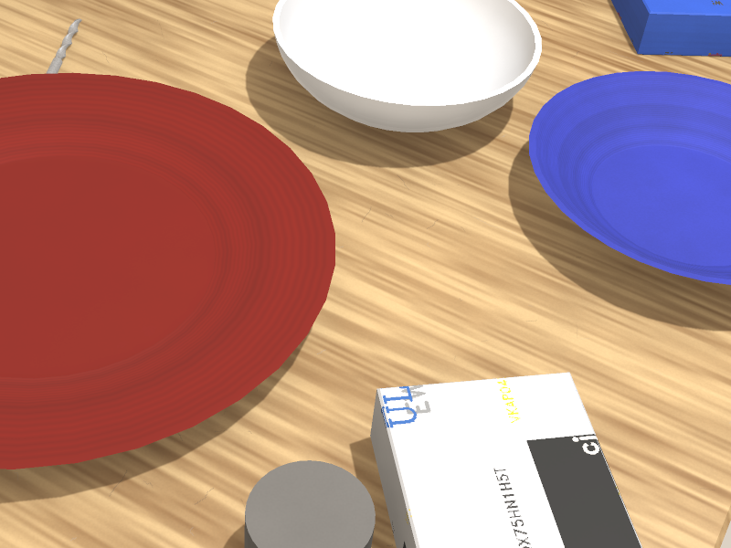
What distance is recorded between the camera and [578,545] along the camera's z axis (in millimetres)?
332

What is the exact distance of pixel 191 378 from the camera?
0.386 meters

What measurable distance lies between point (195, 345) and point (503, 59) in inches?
9.19

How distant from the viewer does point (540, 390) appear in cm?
37.6

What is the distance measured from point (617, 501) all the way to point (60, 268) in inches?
8.91

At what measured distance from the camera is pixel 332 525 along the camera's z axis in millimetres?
334

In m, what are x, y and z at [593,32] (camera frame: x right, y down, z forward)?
(0.124, -0.131, 0.603)

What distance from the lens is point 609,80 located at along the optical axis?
0.527 meters

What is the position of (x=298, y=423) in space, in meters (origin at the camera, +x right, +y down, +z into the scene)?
(-0.024, 0.053, 0.391)

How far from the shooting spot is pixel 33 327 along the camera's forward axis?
407mm

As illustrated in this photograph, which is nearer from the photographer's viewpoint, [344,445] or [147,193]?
[344,445]

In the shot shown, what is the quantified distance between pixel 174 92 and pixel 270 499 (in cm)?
23.0

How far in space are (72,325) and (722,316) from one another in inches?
10.06

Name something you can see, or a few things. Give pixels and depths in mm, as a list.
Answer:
- bowl [408, 57]: 561 mm

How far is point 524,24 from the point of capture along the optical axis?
537 millimetres

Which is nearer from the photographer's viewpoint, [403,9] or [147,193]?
[147,193]

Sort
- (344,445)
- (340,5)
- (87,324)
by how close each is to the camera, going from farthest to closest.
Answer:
(340,5), (87,324), (344,445)

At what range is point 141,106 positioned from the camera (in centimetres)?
49.8
